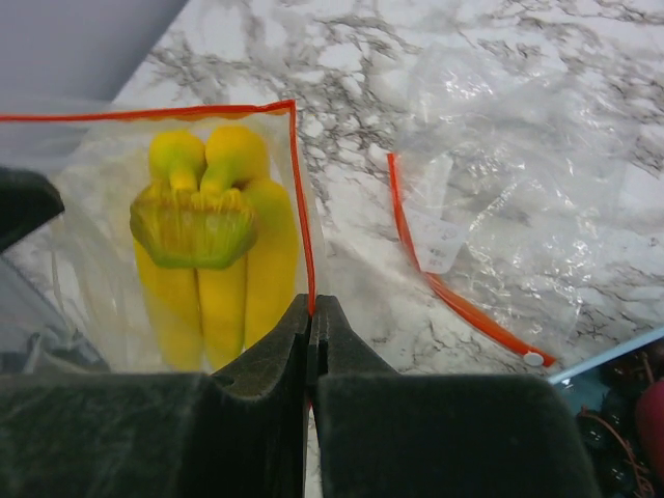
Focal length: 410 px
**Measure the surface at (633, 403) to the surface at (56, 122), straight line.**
69.2 centimeters

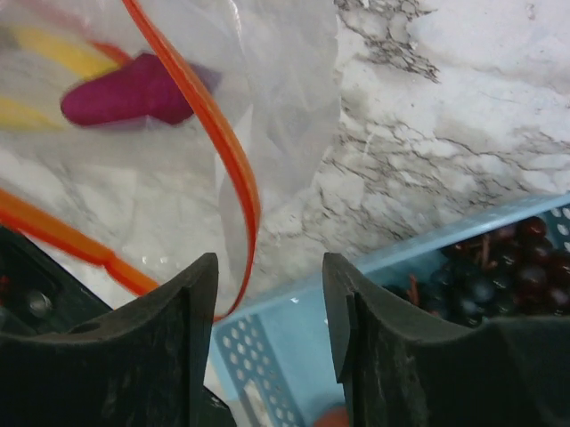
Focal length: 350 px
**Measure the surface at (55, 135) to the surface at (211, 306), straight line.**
35.9 centimeters

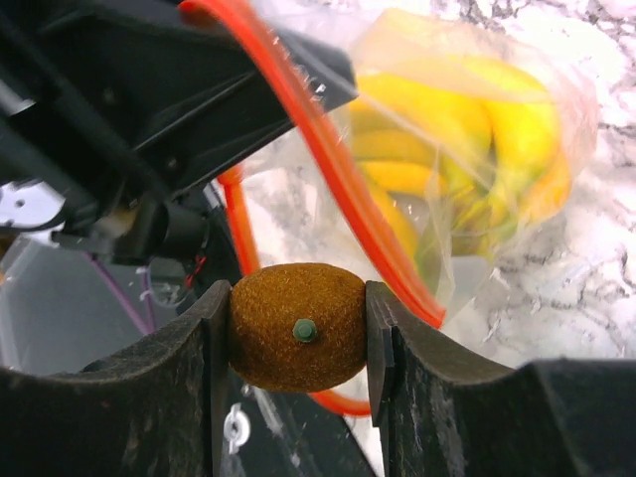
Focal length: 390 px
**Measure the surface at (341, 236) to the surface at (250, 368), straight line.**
25.0 centimeters

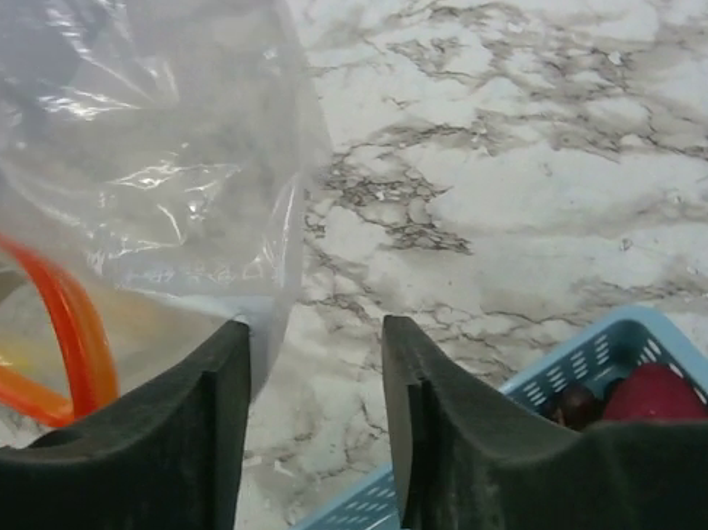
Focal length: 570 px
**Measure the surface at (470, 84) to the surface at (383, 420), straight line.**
27.5 centimeters

